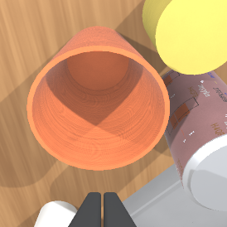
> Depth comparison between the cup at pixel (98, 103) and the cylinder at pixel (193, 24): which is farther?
the cup
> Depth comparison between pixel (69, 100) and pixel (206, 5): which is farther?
pixel (69, 100)
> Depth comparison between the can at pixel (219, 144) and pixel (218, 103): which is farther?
pixel (218, 103)
